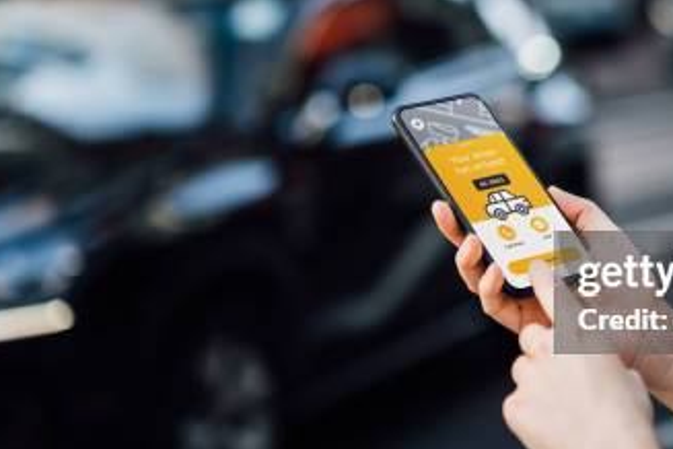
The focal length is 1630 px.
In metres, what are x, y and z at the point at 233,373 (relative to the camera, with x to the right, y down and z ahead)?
(-0.27, 0.40, 4.38)

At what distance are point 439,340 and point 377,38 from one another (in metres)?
1.02

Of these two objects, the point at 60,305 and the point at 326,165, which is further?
the point at 326,165

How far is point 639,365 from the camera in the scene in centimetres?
141

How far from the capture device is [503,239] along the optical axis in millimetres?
1383

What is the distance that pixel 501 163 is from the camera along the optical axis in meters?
1.49

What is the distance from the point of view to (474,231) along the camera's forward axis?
1385 mm

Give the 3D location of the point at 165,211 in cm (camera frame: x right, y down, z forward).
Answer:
(-43, -3, 414)

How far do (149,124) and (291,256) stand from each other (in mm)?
542

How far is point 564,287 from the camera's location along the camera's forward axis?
51.9 inches

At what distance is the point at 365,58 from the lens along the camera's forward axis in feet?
16.2

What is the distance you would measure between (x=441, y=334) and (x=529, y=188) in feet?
13.0

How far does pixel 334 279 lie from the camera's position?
4811 millimetres

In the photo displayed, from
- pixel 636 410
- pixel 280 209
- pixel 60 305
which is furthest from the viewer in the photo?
pixel 280 209

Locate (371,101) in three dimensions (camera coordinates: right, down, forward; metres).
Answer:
(0.10, -0.37, 4.85)

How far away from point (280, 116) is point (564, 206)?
3.26 meters

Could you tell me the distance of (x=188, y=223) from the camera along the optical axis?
4.18 m

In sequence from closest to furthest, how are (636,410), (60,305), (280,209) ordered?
(636,410), (60,305), (280,209)

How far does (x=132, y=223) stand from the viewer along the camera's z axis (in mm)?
4018

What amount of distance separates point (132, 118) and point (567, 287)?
340cm

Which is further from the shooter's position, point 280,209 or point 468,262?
point 280,209

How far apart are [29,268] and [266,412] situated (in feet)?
3.15

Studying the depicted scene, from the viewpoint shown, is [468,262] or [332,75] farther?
[332,75]
